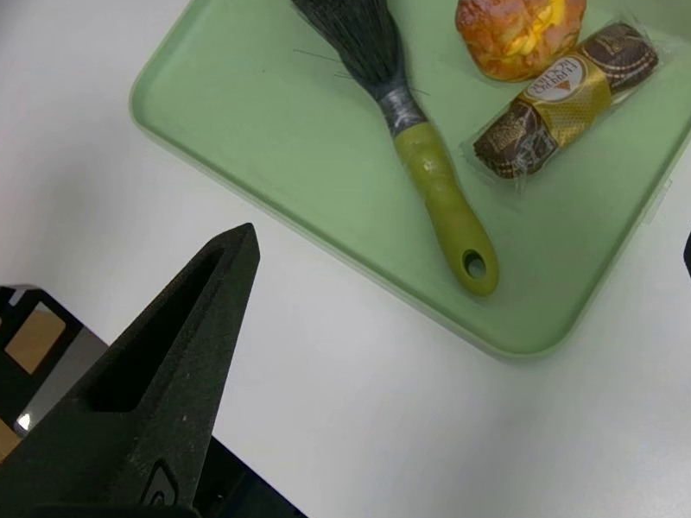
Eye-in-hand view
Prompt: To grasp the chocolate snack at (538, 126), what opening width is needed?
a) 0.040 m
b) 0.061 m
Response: a

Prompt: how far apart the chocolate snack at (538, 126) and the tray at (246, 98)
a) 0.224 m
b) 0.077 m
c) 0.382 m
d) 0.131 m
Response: a

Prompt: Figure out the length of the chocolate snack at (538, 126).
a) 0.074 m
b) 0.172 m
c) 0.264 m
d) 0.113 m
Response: d

